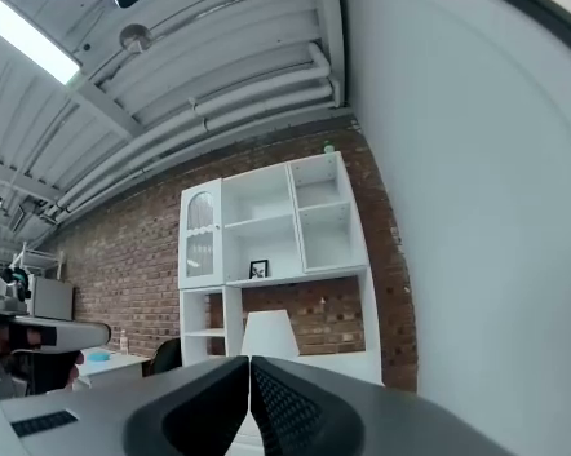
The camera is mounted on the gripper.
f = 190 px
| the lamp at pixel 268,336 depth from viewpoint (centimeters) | 60.2 |
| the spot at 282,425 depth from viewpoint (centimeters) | 6.2 |
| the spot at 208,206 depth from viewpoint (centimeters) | 110.5 |
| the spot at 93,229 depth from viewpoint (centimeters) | 178.9 |
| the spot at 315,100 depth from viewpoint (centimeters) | 144.9 |
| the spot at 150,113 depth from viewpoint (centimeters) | 152.7 |
